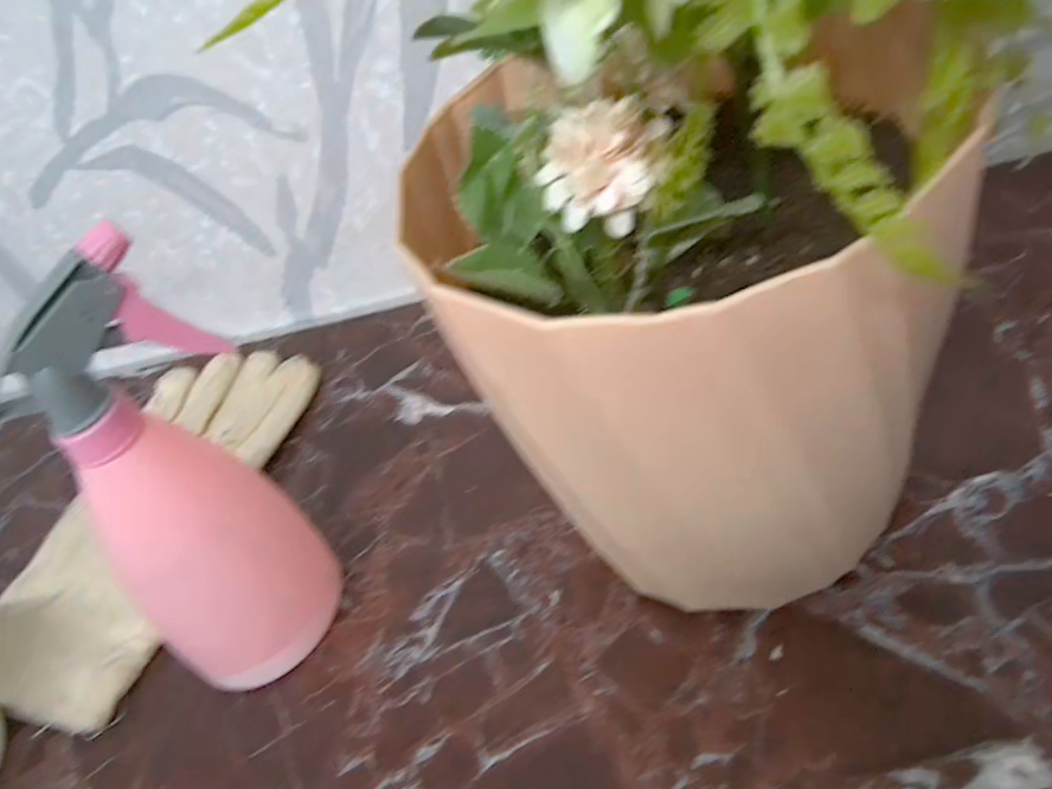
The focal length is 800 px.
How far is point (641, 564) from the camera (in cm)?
32.6
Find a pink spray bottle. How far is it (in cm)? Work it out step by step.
Location: (220, 560)
Edge pixels: (23, 313), (327, 628)
Size in the image = √((327 - 23)² + (628 - 313)²) = 438 px
Physical size ≈ 19.0 cm
Depth = focal length × physical size / size in the image = 800 × 19.0 / 438 = 34.7 cm
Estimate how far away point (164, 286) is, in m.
0.62
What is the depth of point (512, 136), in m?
0.27
